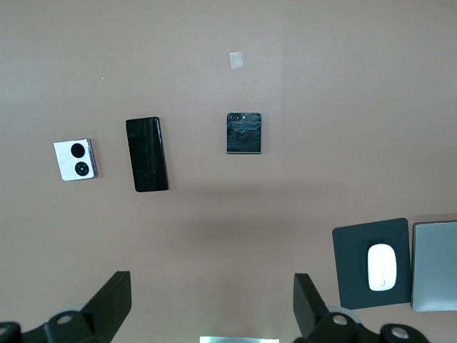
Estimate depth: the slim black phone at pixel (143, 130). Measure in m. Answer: around 0.58 m
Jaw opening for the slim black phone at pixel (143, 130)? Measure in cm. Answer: around 7 cm
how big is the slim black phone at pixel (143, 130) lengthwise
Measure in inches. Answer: around 6 in
